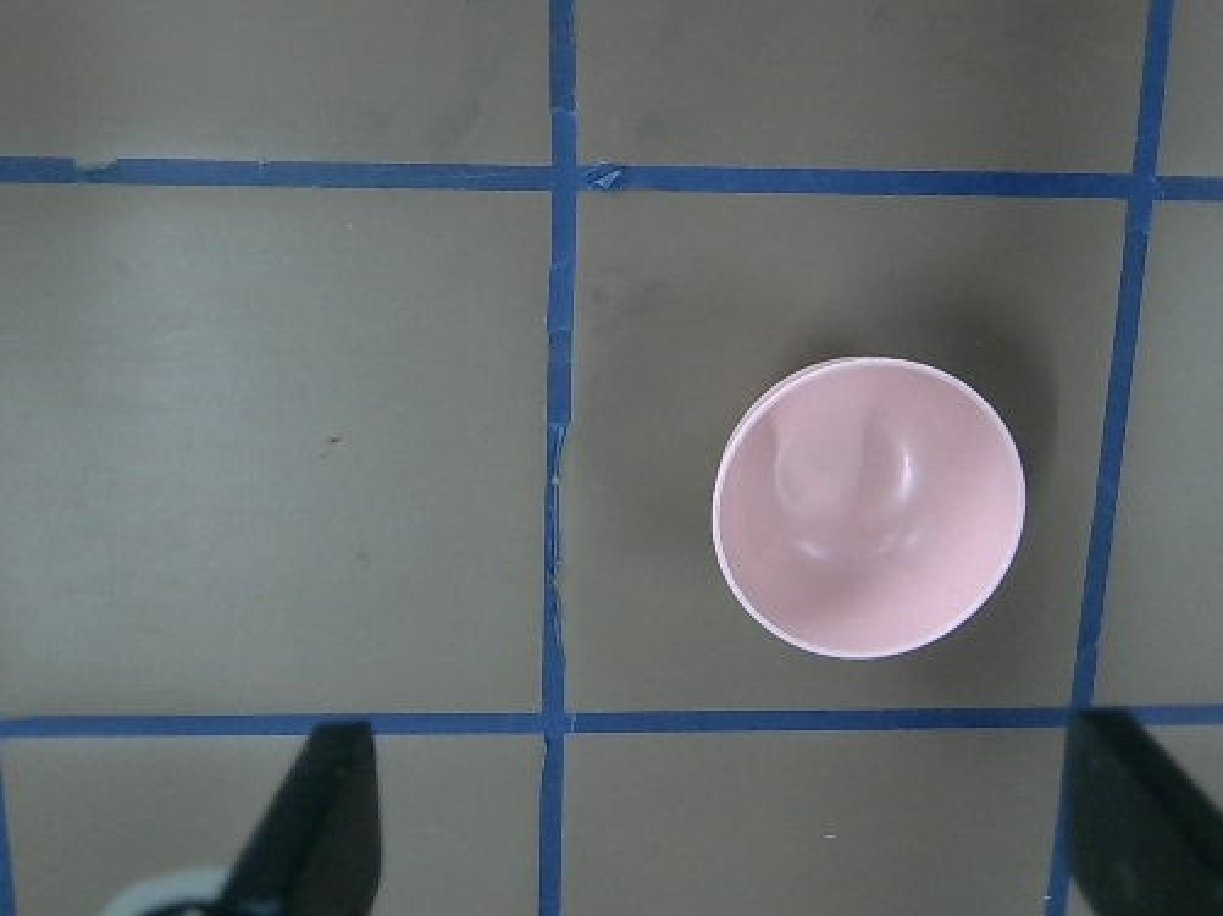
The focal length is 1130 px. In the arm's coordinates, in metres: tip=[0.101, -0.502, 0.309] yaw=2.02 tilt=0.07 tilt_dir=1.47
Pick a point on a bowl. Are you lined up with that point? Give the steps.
Bowl: at (872, 487)
Spot straight below the gripper: (620, 371)
Offset right in the image ~ 0.105 m
Offset up in the image ~ -0.053 m
Image right, in the arm's axes = (cos(yaw), sin(yaw)) = (cos(2.02), sin(2.02)) = (-0.434, 0.901)
Image up, in the arm's axes = (-sin(yaw), cos(yaw)) = (-0.901, -0.434)
Move = offset right * image right + offset up * image up = 0.105 * (-0.434, 0.901) + (-0.053) * (-0.901, -0.434) = (0.002, 0.118) m
New position = tip + move = (0.101, -0.502) + (0.002, 0.118) = (0.103, -0.384) m
Length of the move = sqrt(0.002**2 + 0.118**2) = 0.118 m
Lined up (within 0.02 m)? 0.118 >= 0.02, so no
